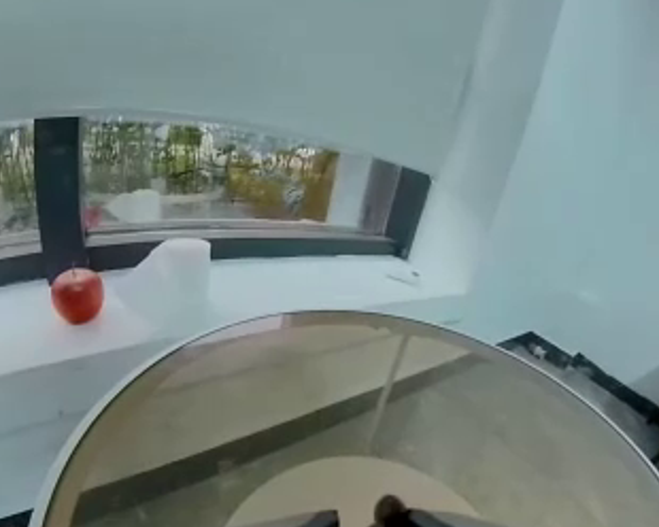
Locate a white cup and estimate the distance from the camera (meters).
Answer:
(181, 275), 0.500 meters

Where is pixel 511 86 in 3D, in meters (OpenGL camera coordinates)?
(0.462, 0.508, -0.784)

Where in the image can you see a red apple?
(77, 296)

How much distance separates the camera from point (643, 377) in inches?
44.85

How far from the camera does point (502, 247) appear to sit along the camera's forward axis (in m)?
0.929

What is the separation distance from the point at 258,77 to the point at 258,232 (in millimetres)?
371

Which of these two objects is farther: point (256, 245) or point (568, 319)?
point (568, 319)

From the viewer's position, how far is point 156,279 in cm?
49.3

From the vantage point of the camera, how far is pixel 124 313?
48.3 cm

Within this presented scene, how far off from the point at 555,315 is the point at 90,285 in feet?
6.349

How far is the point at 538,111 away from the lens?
76.4 cm

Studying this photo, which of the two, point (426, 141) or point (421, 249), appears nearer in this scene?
point (426, 141)

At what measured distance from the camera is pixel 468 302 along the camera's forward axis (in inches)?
37.14

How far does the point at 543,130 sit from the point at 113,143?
3.560 ft

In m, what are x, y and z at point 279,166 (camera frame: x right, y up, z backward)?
(-0.150, 0.293, -1.001)

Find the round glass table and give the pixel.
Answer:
[587, 453]

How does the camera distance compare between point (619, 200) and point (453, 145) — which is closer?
point (453, 145)

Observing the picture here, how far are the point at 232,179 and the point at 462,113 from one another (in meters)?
0.672

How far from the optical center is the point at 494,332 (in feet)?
3.875

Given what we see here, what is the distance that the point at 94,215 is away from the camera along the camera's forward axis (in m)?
0.687
